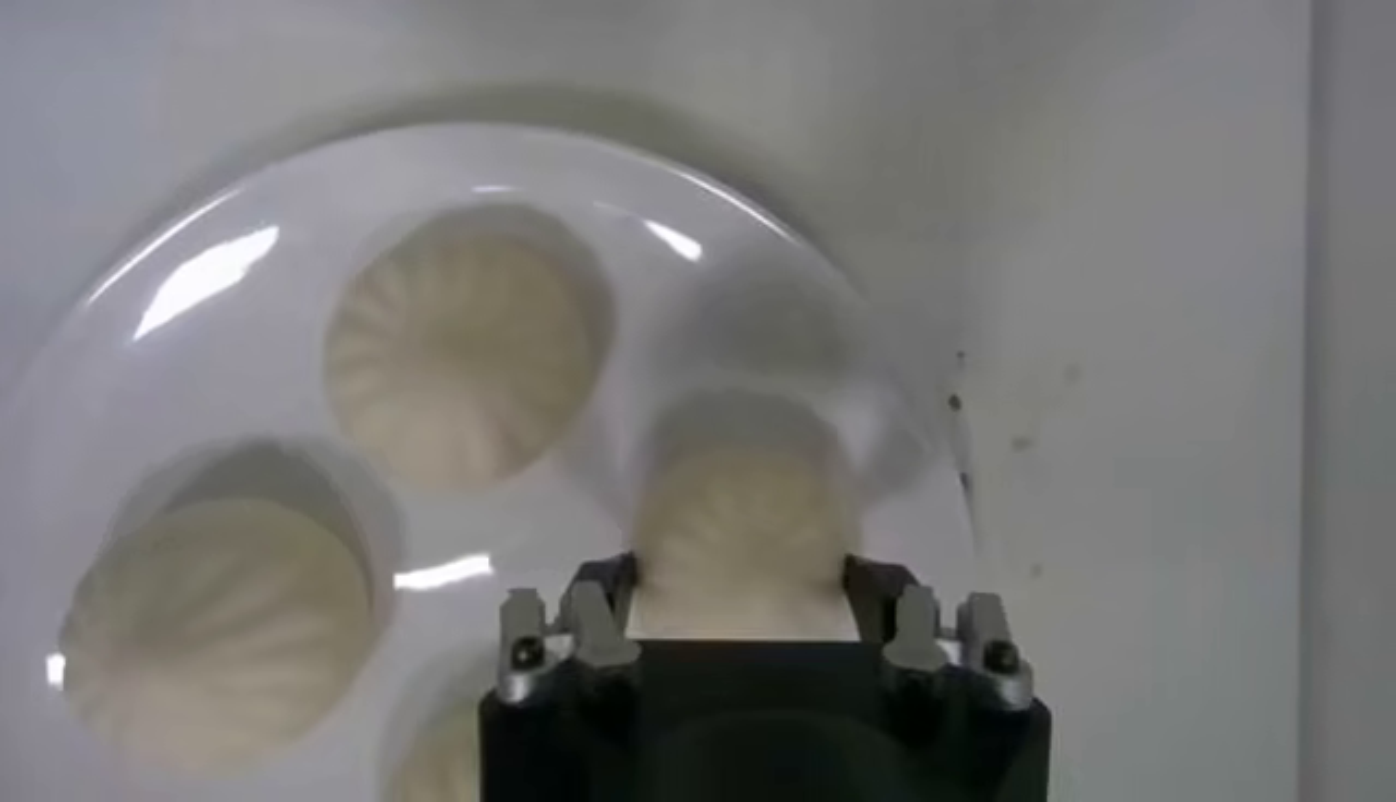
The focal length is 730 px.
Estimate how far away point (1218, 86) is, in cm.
28.5
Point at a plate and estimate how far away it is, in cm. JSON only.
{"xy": [166, 410], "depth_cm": 22.5}
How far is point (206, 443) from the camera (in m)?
0.230
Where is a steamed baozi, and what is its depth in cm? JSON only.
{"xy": [214, 641], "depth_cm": 19.5}
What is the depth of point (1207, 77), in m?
0.285
